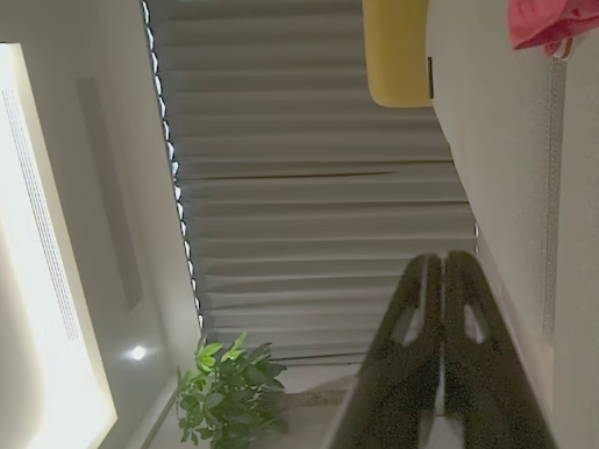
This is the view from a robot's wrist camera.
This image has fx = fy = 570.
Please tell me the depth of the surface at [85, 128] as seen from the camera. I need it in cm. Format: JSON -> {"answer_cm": 377.0}
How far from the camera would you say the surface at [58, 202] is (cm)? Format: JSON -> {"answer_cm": 348.9}
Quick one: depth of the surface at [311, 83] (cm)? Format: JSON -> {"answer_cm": 384.2}
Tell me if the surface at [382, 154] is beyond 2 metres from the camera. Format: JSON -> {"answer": true}
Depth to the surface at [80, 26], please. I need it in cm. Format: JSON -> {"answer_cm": 375.2}
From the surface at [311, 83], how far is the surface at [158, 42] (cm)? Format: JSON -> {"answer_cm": 98.1}
